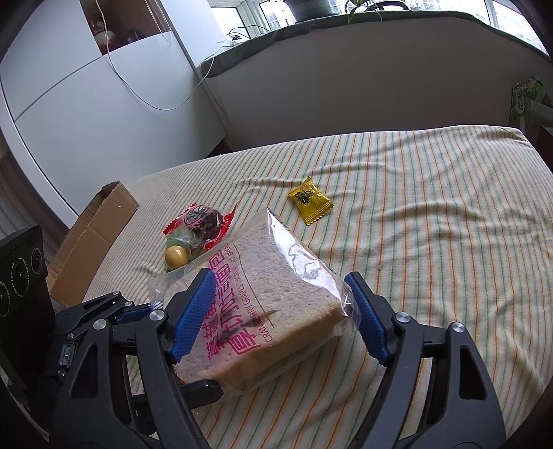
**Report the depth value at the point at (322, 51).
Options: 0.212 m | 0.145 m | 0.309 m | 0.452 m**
0.452 m

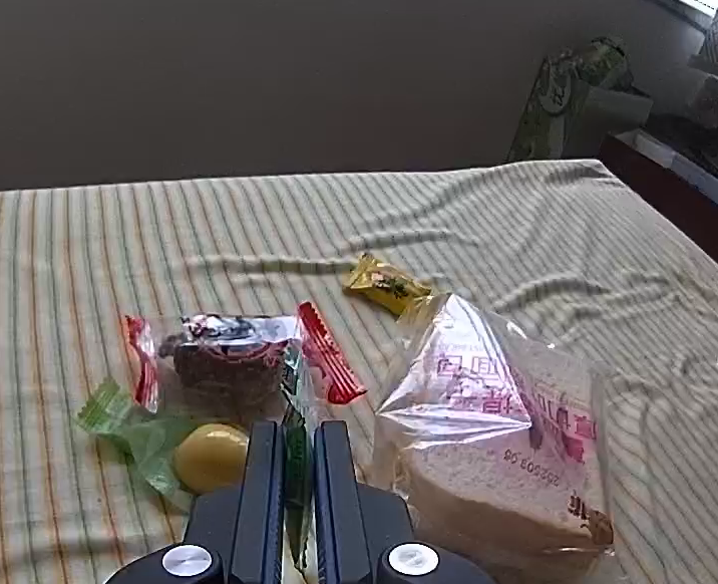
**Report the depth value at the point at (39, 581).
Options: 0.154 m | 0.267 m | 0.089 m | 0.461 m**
0.154 m

